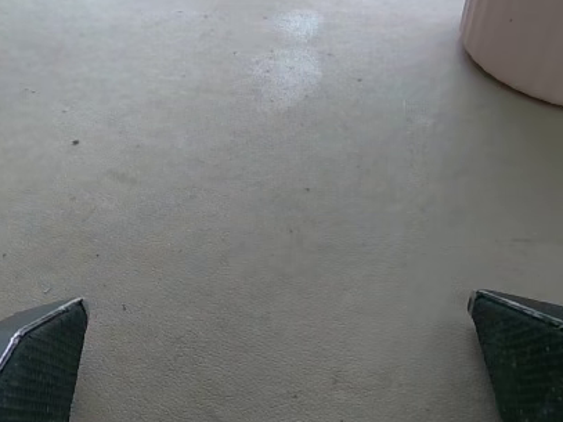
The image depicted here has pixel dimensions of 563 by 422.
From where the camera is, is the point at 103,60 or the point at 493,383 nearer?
the point at 493,383

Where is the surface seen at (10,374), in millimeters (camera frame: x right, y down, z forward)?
(-35, 21, 66)

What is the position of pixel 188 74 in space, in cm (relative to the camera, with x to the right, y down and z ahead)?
(-2.9, -4.3, 17.2)

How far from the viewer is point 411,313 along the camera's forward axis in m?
0.11

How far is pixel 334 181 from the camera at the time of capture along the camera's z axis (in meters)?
0.14

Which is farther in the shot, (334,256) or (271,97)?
(271,97)

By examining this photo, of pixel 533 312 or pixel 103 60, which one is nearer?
pixel 533 312

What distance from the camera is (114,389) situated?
96 mm

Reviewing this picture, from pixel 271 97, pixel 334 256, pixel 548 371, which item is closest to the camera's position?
pixel 548 371

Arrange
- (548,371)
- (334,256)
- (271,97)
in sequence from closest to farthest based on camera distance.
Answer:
(548,371) → (334,256) → (271,97)

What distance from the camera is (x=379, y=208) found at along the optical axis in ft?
0.43

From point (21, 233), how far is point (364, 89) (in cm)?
10.5

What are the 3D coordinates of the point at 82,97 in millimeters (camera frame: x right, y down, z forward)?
(-60, -35, 162)

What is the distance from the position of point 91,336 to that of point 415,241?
2.84 inches

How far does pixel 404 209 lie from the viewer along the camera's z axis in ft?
0.43

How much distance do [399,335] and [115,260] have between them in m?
0.06

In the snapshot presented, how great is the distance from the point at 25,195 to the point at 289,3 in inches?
4.90

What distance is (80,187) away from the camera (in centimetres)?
13.3

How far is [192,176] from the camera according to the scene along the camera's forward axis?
13.7cm

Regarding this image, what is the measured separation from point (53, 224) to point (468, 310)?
0.09 metres

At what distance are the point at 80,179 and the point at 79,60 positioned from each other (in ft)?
0.20

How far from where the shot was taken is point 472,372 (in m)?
0.10

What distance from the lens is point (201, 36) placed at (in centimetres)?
18.9
